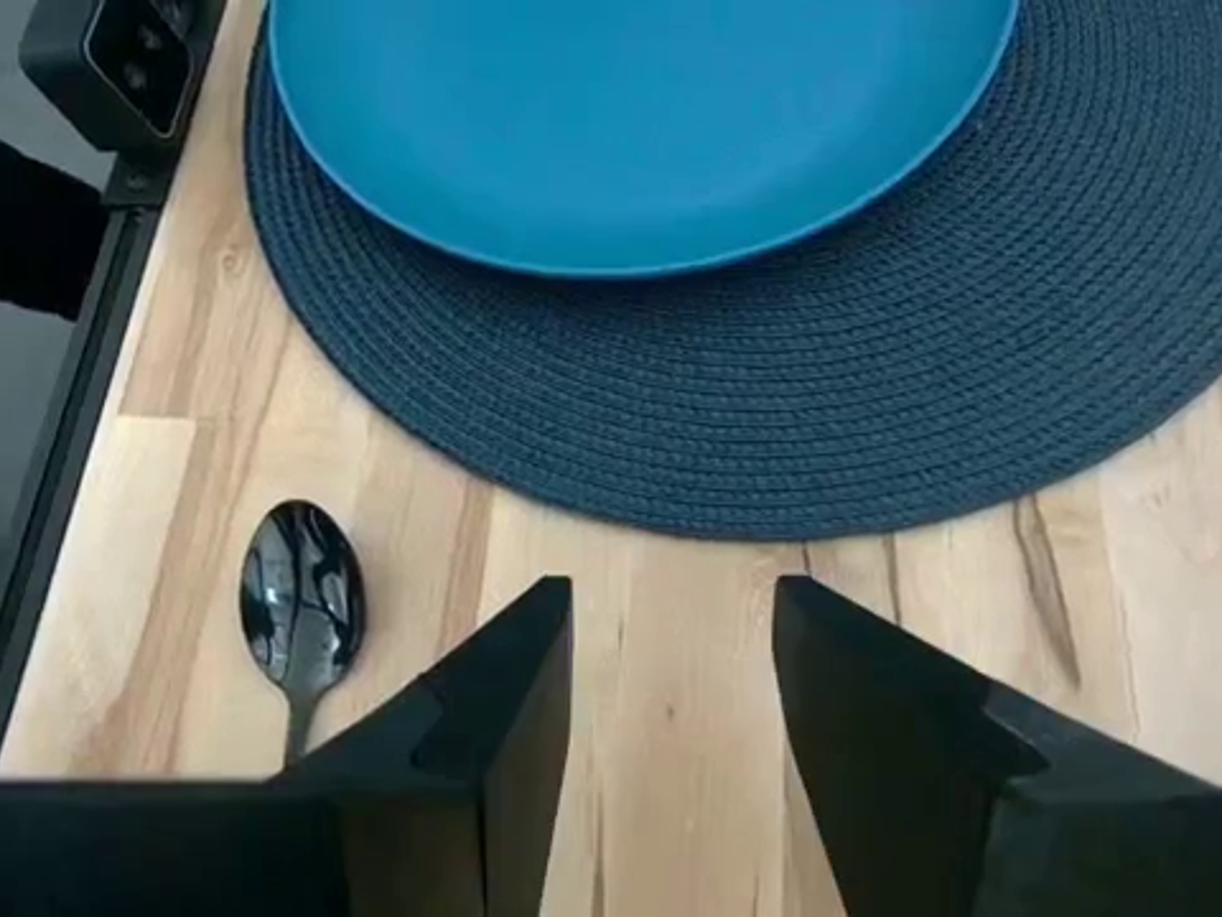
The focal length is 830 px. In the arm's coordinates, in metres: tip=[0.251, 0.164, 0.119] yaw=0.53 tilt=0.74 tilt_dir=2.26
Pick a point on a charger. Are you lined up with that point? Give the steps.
Charger: pixel (996, 360)
Going straight down, the gripper lands at: (694, 698)
Offset right in the picture ≈ 0.095 m
Offset up in the picture ≈ 0.097 m
Picture right, in the arm's axes = (cos(yaw), sin(yaw)) = (cos(0.53), sin(0.53)) = (0.863, 0.506)
Picture up, in the arm's axes = (-sin(yaw), cos(yaw)) = (-0.506, 0.863)
Move = offset right · picture right + offset up · picture up = 0.095 · (0.863, 0.506) + 0.097 · (-0.506, 0.863) = (0.033, 0.132) m
Target = tip + move = (0.251, 0.164) + (0.033, 0.132) = (0.284, 0.296) m
Distance to move = √(0.033² + 0.132²) = 0.136 m
Lined up (within 0.02 m)? 0.136 ≥ 0.02, so no
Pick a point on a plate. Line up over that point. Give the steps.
Plate: pixel (640, 105)
Going straight down, the gripper lands at: (694, 698)
Offset right in the picture ≈ -0.010 m
Offset up in the picture ≈ 0.204 m
Picture right, in the arm's axes = (cos(yaw), sin(yaw)) = (cos(0.53), sin(0.53)) = (0.863, 0.506)
Picture up, in the arm's axes = (-sin(yaw), cos(yaw)) = (-0.506, 0.863)
Move = offset right · picture right + offset up · picture up = -0.010 · (0.863, 0.506) + 0.204 · (-0.506, 0.863) = (-0.112, 0.171) m
Target = tip + move = (0.251, 0.164) + (-0.112, 0.171) = (0.139, 0.335) m
Distance to move = √((-0.112)² + 0.171²) = 0.204 m
Lined up already (within 0.02 m)? 0.204 ≥ 0.02, so no
